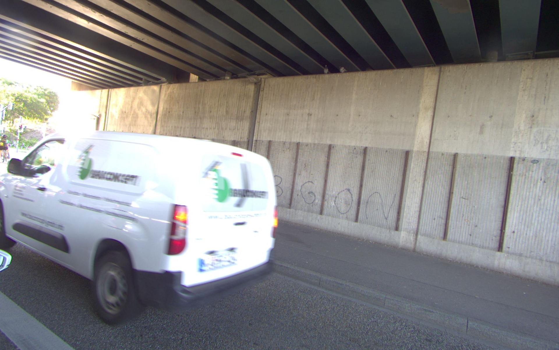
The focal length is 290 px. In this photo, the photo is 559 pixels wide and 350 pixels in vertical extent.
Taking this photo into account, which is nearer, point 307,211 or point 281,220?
point 281,220

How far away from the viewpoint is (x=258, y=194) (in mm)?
3143

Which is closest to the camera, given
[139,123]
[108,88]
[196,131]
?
[196,131]

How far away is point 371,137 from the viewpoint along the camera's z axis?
782 cm

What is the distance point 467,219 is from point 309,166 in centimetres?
424

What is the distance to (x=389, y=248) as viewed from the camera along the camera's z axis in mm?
7162

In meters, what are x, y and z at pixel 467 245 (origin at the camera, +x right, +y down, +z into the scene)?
(4.26, 1.37, 6.58)

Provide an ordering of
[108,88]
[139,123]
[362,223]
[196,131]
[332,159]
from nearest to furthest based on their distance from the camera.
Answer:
[362,223]
[332,159]
[196,131]
[139,123]
[108,88]

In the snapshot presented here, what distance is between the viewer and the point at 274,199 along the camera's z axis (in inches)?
140

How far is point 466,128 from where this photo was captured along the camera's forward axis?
672 cm

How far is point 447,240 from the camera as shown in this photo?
675 centimetres

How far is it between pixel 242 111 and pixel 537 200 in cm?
840

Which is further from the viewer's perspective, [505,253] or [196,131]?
[196,131]

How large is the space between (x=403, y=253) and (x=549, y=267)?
8.98ft

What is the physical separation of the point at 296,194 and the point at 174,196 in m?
6.62

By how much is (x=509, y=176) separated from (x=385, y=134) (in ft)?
9.22

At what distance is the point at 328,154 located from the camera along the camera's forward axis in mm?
8436

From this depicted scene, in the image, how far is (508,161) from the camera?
628cm

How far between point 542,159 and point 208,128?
32.1 feet

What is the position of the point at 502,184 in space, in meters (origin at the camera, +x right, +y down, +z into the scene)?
(4.85, 0.03, 6.30)

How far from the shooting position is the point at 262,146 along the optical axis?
31.7 feet

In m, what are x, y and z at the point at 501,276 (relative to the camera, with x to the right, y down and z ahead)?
(4.54, 1.84, 5.89)
